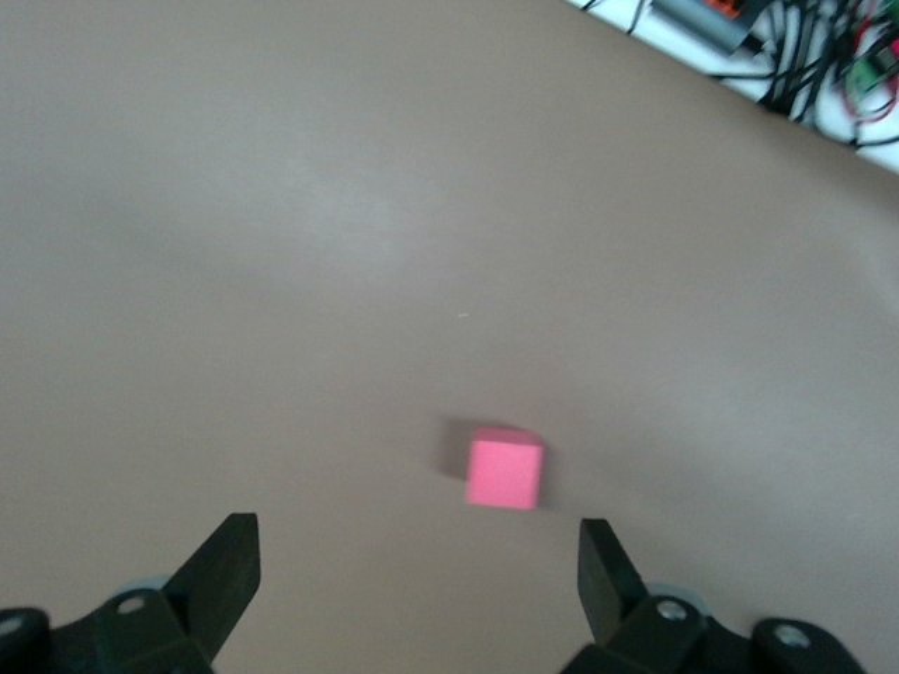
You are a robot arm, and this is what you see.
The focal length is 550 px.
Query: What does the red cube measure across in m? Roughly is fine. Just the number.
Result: 0.06
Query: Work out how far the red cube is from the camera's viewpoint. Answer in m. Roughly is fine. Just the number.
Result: 0.49
